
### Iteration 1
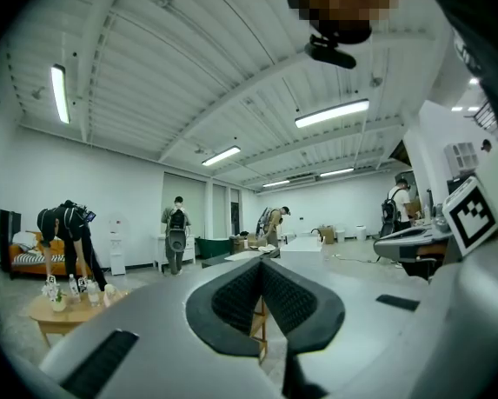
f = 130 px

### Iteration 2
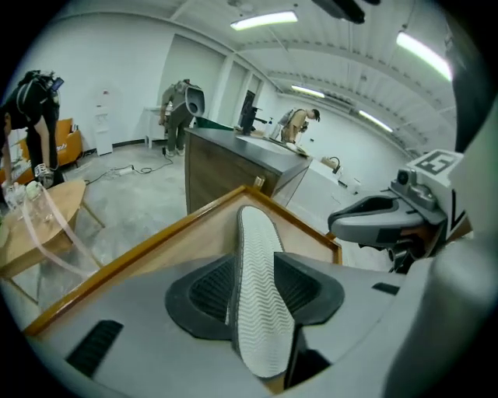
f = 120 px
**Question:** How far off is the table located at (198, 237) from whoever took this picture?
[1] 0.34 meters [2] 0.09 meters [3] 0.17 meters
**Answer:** 3

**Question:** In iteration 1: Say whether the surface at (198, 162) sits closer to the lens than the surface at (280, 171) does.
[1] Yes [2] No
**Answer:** 1

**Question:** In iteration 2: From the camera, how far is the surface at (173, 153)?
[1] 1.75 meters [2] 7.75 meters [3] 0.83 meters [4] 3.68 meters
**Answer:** 1

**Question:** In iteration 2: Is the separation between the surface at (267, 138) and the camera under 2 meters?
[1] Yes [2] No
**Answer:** 1

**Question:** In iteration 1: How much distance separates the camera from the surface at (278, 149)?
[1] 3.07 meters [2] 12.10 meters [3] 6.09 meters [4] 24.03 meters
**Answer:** 1

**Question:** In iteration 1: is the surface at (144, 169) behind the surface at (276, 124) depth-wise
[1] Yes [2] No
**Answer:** 1

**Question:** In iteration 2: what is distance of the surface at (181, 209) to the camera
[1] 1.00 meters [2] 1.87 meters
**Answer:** 1

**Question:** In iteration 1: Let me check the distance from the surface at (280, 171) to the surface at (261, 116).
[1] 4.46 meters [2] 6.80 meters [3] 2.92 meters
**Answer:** 3

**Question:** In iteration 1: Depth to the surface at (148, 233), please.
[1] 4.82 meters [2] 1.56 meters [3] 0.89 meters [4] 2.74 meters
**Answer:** 4

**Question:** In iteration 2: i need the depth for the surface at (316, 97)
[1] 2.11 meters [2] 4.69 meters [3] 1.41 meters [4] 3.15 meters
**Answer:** 4

